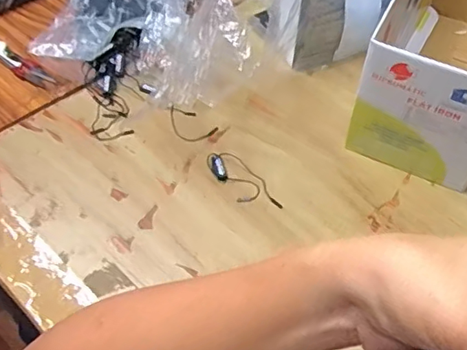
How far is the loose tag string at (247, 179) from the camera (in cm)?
49.3
